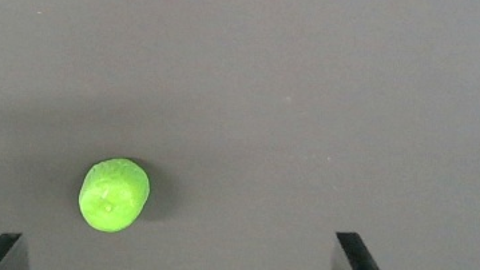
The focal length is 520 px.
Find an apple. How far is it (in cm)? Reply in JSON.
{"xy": [115, 194], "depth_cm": 54.3}
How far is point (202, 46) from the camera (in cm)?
57.2
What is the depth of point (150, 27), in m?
0.569
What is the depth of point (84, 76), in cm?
58.2
